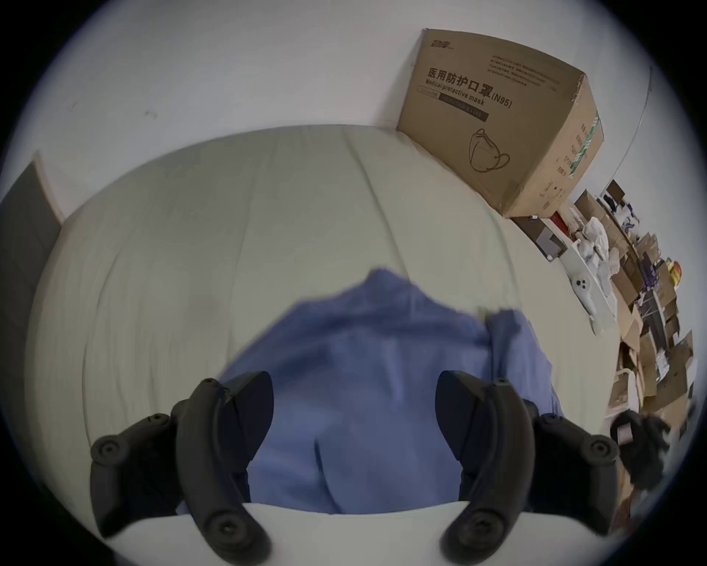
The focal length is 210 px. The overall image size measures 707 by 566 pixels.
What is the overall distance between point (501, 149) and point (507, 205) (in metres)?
0.153

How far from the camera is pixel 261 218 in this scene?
0.286 meters

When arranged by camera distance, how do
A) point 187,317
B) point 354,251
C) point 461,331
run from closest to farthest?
point 187,317 → point 461,331 → point 354,251

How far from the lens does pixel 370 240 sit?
295 millimetres

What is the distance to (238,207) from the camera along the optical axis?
294 millimetres

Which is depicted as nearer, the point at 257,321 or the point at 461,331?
the point at 257,321

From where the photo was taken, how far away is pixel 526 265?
0.349 metres

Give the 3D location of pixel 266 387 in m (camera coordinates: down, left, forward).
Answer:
(0.057, 0.048, 0.101)

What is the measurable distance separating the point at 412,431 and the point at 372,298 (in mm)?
152

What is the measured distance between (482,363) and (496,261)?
0.697 ft

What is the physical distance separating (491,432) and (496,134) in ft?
2.129

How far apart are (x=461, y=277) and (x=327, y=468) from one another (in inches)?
11.56

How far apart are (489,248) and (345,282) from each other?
0.961 feet

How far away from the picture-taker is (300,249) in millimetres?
266

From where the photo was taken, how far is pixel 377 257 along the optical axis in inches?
10.97

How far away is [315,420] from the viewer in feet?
0.534

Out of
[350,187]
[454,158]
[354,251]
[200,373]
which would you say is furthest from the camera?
[454,158]

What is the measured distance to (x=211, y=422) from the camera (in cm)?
4.8

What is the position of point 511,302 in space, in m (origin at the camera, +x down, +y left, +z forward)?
(0.030, -0.259, 0.281)

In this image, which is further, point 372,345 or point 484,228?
point 484,228

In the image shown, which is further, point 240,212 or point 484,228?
point 484,228

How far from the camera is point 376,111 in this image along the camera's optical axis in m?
0.636

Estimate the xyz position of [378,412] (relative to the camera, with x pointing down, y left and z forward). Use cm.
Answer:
(12.2, -2.4, 17.5)
